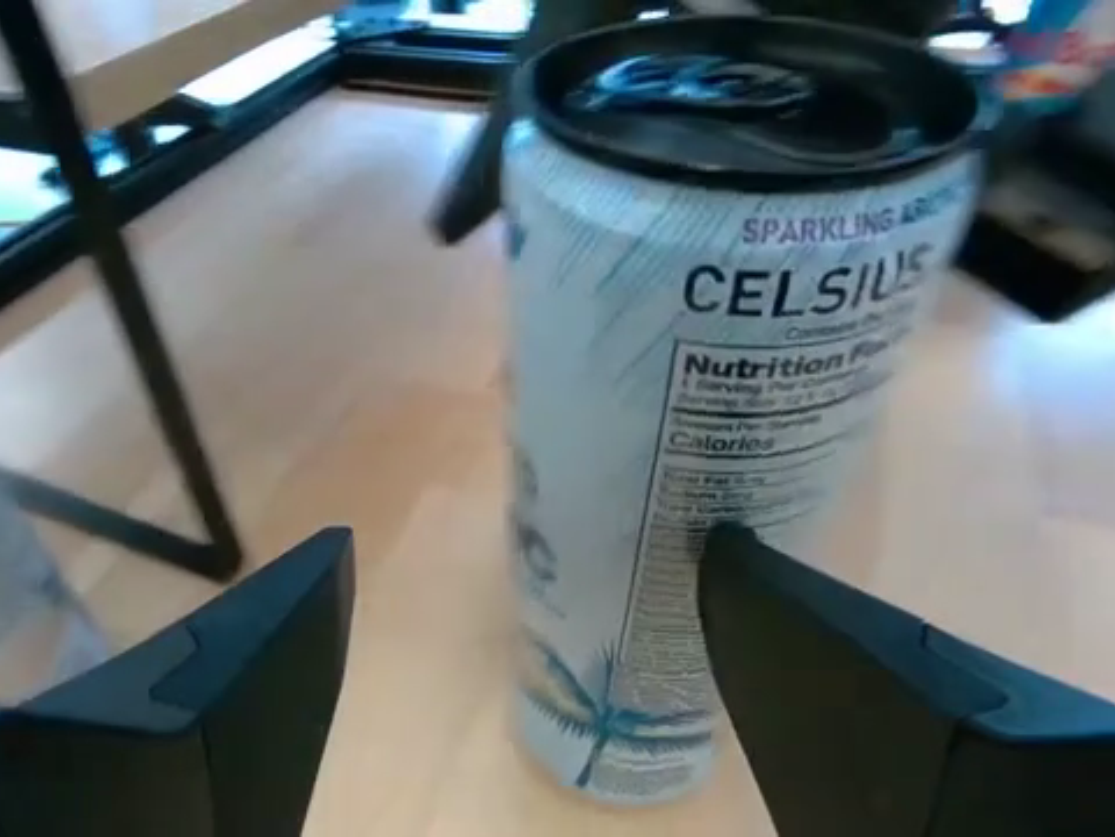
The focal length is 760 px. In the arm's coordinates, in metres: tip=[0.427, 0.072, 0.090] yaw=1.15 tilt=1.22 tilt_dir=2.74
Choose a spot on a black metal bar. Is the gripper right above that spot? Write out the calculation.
Black metal bar: at (149, 347)
Spot straight below the gripper: (519, 833)
Offset right in the picture ≈ -0.079 m
Offset up in the picture ≈ 0.069 m
Picture right, in the arm's axes = (cos(yaw), sin(yaw)) = (cos(1.15), sin(1.15)) = (0.408, 0.913)
Picture up, in the arm's axes = (-sin(yaw), cos(yaw)) = (-0.913, 0.408)
Move = offset right · picture right + offset up · picture up = -0.079 · (0.408, 0.913) + 0.069 · (-0.913, 0.408) = (-0.095, -0.044) m
New position = tip + move = (0.427, 0.072) + (-0.095, -0.044) = (0.332, 0.028) m
Distance to move = √((-0.095)² + (-0.044)²) = 0.105 m
Lined up (within 0.02 m)? 0.105 ≥ 0.02, so no
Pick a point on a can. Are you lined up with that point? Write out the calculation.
Can: at (742, 166)
Spot straight below the gripper: (519, 833)
Offset right in the picture ≈ 0.023 m
Offset up in the picture ≈ 0.007 m
Picture right, in the arm's axes = (cos(yaw), sin(yaw)) = (cos(1.15), sin(1.15)) = (0.408, 0.913)
Picture up, in the arm's axes = (-sin(yaw), cos(yaw)) = (-0.913, 0.408)
Move = offset right · picture right + offset up · picture up = 0.023 · (0.408, 0.913) + 0.007 · (-0.913, 0.408) = (0.003, 0.024) m
New position = tip + move = (0.427, 0.072) + (0.003, 0.024) = (0.430, 0.096) m
Distance to move = √(0.003² + 0.024²) = 0.024 m
Lined up (within 0.02 m)? 0.024 ≥ 0.02, so no
